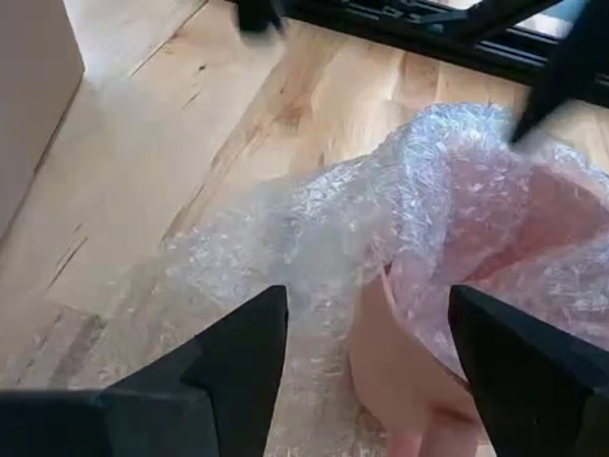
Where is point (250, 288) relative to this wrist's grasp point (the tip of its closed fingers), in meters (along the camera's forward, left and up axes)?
(0.090, 0.043, -0.009)

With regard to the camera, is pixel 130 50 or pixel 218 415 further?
pixel 130 50

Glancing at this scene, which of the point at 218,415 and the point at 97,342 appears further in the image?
the point at 97,342

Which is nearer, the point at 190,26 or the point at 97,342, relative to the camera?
the point at 97,342

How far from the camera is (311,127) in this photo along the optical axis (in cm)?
26.5

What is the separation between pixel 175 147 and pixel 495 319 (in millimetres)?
208

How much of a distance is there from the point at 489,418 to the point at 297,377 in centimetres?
10.2

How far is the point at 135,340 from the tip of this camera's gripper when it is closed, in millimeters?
116

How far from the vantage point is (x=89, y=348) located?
0.571 ft

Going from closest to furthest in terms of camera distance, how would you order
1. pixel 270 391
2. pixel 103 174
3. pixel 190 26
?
pixel 270 391 → pixel 103 174 → pixel 190 26

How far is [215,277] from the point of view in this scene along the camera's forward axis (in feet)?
0.652

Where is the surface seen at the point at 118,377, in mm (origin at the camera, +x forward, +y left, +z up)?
(168, 74, -60)

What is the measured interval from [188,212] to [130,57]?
0.139m

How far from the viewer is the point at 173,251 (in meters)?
0.204

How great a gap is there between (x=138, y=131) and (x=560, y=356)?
24.2cm

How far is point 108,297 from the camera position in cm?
18.7

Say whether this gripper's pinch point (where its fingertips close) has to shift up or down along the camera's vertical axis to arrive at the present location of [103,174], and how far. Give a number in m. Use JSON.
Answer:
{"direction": "up", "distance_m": 0.049}

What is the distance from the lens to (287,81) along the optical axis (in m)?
0.290

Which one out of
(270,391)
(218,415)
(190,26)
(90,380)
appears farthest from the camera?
(190,26)

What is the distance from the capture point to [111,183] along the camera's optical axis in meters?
0.224

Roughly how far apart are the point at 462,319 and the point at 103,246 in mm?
171

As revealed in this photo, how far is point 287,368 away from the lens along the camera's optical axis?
6.87 inches

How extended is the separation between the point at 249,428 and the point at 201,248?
14.0 centimetres

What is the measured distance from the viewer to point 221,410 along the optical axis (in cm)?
6.2

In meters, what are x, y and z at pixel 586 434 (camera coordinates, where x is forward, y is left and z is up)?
(0.055, -0.040, -0.029)

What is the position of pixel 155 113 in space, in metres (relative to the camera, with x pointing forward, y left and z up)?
(0.256, 0.090, 0.070)

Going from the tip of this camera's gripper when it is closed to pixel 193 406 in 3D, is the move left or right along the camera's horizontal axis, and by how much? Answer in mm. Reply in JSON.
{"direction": "left", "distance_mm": 32}
